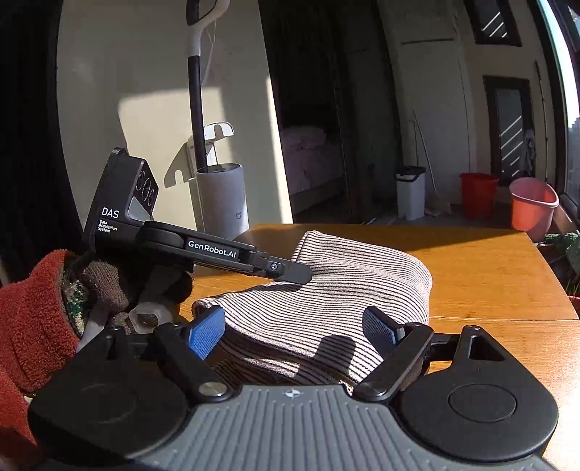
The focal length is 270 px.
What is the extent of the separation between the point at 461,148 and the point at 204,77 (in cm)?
211.1

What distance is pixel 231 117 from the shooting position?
2.704ft

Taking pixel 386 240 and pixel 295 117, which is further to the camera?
pixel 295 117

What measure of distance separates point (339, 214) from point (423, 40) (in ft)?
5.90

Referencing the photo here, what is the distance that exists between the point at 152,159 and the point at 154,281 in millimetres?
610

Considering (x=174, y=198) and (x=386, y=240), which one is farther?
(x=174, y=198)

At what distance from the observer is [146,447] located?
0.04m

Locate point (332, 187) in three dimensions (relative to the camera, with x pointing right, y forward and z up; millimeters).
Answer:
(373, 2472, 564)

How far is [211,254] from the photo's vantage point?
0.579 ft

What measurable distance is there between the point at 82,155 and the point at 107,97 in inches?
6.58

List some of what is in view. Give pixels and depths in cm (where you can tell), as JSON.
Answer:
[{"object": "orange-red terry sleeve", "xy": [32, 319]}, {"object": "white cylindrical dock", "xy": [222, 198], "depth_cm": 56.5}]

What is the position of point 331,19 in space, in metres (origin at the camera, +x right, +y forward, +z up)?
(0.256, 1.291, 1.506)

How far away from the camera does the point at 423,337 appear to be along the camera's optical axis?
8.4 cm

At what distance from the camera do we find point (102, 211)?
0.16 metres

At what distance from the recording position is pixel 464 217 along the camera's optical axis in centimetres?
182.8

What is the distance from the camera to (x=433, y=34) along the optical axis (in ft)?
5.10

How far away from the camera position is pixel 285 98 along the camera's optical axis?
1824 mm

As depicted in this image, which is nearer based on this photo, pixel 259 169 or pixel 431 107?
pixel 259 169
